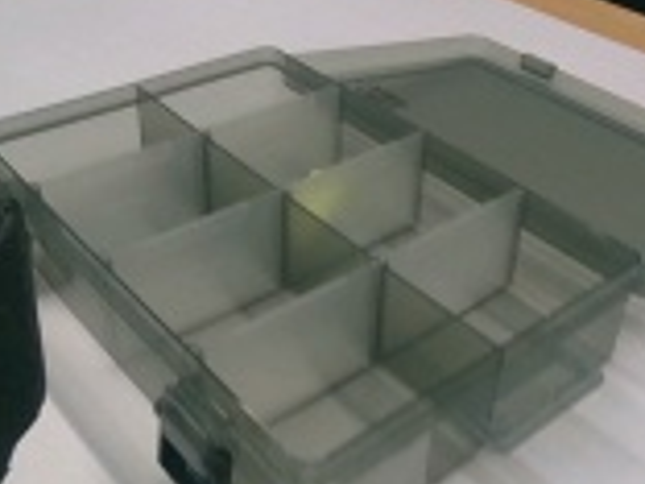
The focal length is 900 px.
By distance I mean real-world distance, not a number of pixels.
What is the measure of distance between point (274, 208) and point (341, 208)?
1.23 inches

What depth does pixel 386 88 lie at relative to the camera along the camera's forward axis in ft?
1.354

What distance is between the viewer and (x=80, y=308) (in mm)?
291

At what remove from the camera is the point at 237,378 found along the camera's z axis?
0.244 metres

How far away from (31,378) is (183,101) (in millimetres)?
289

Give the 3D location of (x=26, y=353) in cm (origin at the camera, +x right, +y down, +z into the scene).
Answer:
(-2.7, 1.0, 8.6)

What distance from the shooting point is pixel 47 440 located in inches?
10.29

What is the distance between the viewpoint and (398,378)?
276 millimetres

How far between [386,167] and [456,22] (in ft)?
0.769

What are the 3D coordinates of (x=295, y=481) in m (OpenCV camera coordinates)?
(-0.005, 0.053, 0.204)

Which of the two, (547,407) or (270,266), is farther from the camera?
(270,266)

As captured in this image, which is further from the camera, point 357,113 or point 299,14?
point 299,14

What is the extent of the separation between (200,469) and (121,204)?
0.388ft

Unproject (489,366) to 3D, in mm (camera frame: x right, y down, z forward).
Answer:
(43, 31, 227)

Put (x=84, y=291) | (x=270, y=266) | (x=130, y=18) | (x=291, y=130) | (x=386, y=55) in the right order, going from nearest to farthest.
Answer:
(x=84, y=291)
(x=270, y=266)
(x=291, y=130)
(x=386, y=55)
(x=130, y=18)

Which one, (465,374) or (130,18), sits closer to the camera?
(465,374)

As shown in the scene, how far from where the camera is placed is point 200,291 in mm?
289

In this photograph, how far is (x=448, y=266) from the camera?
0.286 m

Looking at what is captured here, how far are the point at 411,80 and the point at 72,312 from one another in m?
0.204

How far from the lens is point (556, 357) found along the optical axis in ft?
0.787

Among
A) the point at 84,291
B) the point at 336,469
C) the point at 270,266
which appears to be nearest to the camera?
the point at 336,469

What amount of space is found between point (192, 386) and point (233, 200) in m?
0.107

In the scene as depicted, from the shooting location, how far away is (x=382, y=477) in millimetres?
222
